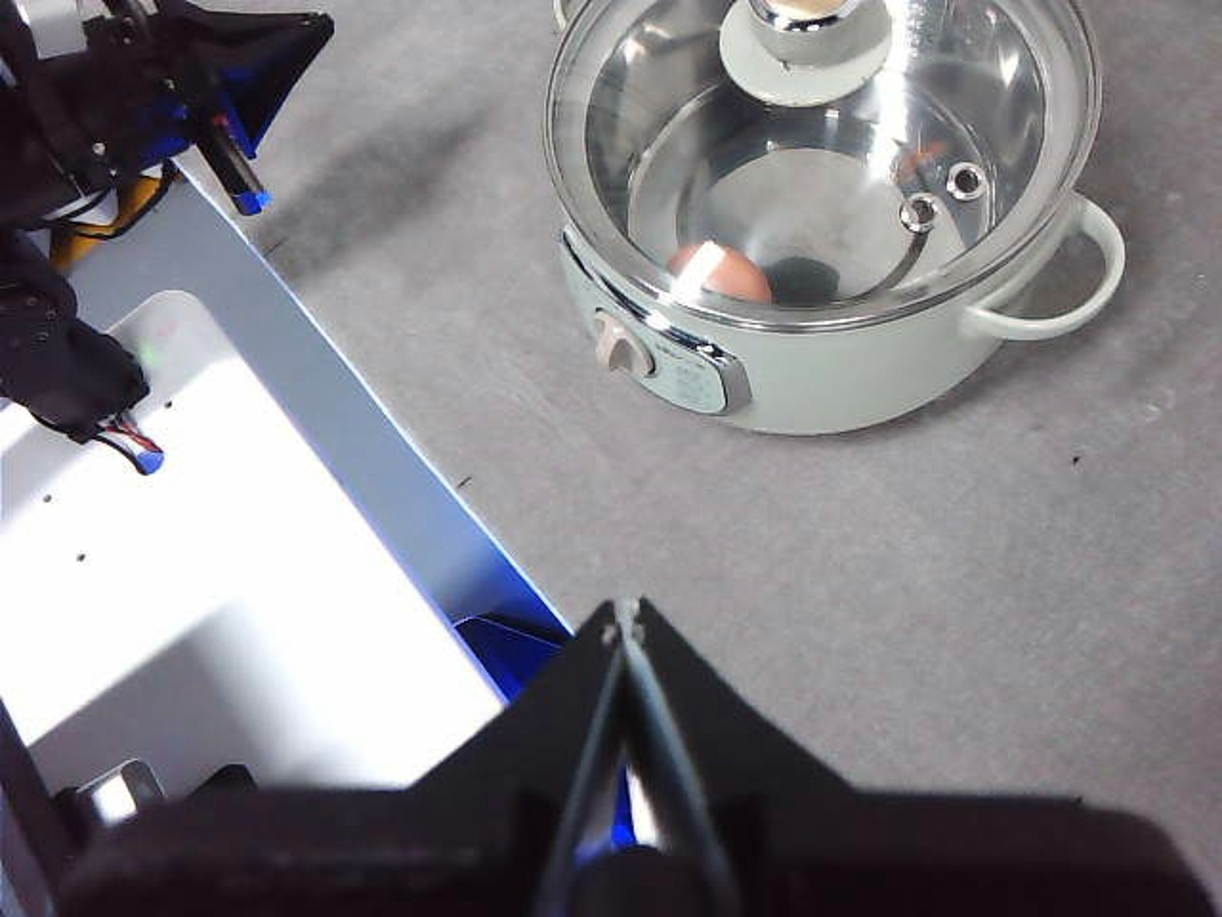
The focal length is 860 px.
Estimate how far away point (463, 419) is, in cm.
50.8
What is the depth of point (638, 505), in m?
0.474
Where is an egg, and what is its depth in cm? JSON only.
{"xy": [711, 266], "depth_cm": 43.7}
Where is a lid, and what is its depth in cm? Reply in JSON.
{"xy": [774, 163], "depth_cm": 48.8}
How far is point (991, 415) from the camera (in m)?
0.459
